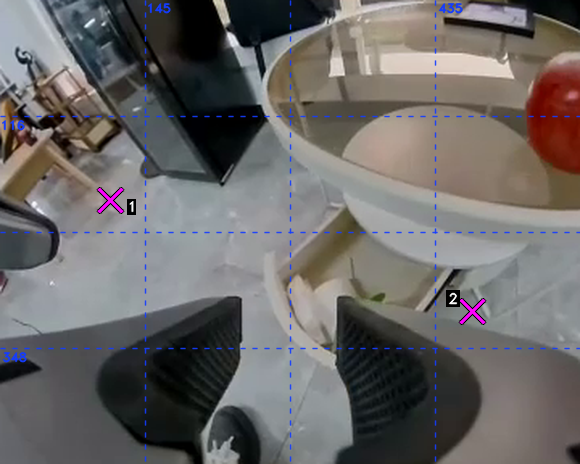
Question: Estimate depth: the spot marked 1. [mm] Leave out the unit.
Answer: 1218

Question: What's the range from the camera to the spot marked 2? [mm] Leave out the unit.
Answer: 507

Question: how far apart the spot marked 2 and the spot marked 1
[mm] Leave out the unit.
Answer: 1656

